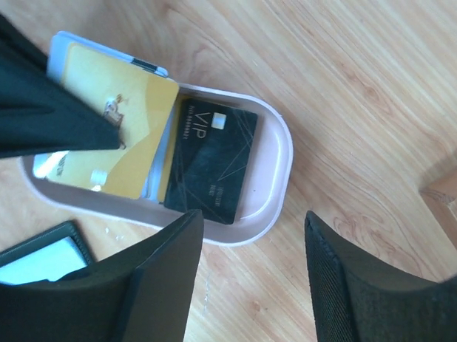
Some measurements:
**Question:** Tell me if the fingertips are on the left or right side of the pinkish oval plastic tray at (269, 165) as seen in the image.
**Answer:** Left

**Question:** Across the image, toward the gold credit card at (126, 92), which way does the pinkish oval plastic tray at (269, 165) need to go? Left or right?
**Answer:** Left

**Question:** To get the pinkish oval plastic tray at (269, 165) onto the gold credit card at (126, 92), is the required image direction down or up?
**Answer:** Up

